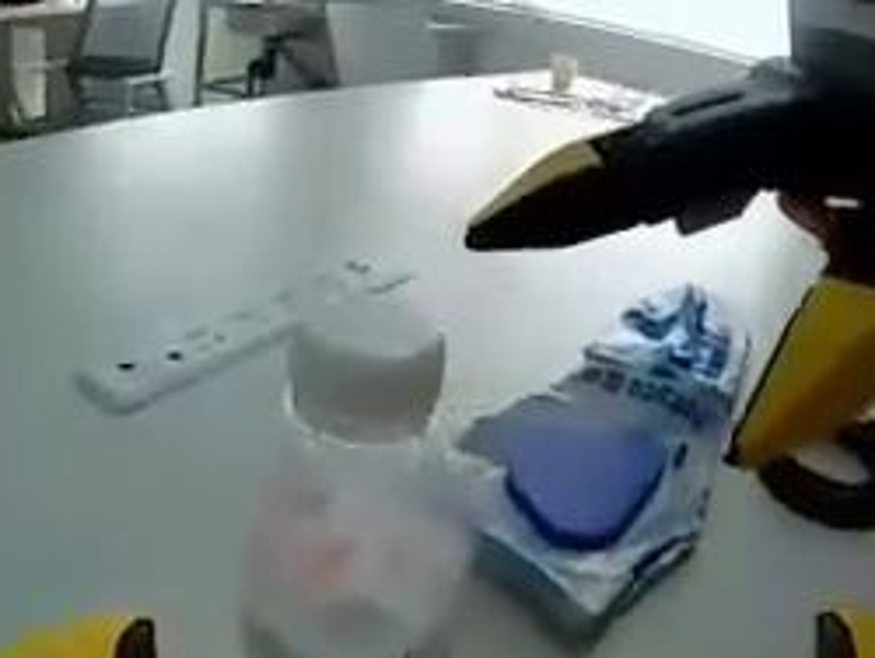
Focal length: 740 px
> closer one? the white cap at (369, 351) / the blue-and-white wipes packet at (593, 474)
white cap
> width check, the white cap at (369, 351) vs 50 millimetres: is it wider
no
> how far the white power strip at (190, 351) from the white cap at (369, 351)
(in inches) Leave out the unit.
14.0
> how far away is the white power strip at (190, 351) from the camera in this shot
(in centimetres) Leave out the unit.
45.1
